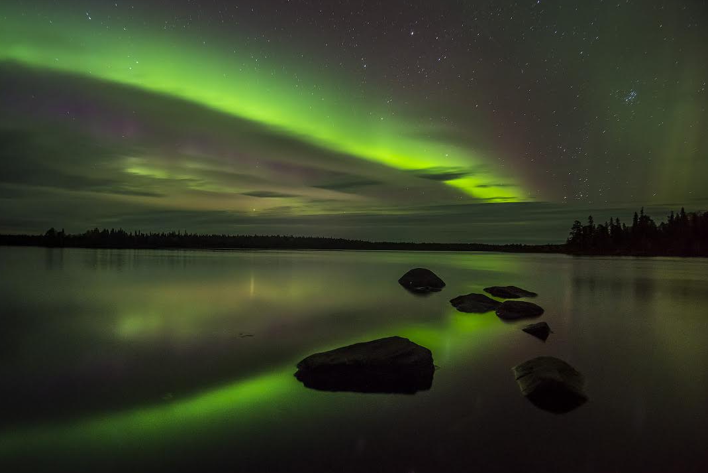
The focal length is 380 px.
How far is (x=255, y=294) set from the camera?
2525 centimetres

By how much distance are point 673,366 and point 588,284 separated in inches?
1099

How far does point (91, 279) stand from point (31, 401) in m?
31.4

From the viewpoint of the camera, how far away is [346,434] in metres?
6.24

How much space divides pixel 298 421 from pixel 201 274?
3748 centimetres

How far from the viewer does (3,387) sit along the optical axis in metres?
8.45

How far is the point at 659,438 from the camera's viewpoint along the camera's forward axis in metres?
6.71

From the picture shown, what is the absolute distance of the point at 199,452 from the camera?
18.5ft

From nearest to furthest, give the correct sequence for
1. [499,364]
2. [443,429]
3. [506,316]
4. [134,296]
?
[443,429] → [499,364] → [506,316] → [134,296]

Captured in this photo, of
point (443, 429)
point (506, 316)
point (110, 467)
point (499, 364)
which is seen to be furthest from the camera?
point (506, 316)

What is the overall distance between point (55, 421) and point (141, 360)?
3.89m

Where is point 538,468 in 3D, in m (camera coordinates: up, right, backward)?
(-3.24, 2.57, -5.55)

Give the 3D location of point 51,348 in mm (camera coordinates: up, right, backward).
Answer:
(-3511, -9433, -11723)

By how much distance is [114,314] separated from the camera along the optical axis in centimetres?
1743

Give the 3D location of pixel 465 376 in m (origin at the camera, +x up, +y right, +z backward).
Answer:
(-3.35, 2.66, -9.38)

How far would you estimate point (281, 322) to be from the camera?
646 inches

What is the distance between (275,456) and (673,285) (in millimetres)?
43729

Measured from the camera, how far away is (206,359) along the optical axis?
10.7 m

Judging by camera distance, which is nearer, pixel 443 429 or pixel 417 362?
pixel 443 429

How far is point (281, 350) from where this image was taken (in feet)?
38.9

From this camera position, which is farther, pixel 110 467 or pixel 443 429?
pixel 443 429

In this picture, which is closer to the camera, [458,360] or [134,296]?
[458,360]

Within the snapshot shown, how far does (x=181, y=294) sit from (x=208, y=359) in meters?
15.1
